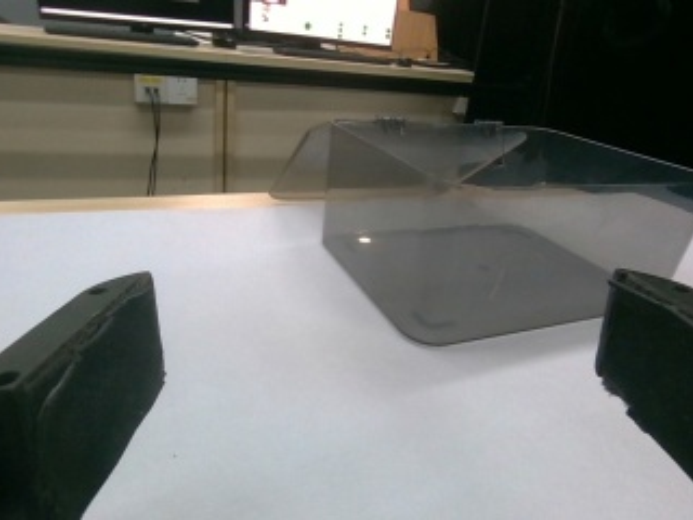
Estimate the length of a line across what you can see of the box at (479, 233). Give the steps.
True span: about 26.2 cm
Endpoints: (322, 230), (690, 239)
Span in pixels = sqrt((690 - 322)^2 + (239 - 230)^2) = 368 px
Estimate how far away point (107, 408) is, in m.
0.073
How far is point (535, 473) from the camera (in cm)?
20.3
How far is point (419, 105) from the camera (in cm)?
175.7
